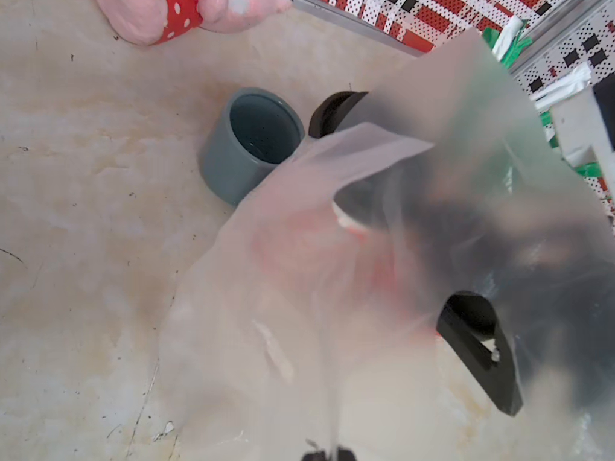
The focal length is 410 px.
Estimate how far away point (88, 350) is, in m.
0.277
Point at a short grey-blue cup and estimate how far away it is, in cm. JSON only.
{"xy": [256, 135], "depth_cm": 38.4}
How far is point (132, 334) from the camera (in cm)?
29.6
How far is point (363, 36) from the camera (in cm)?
61.2
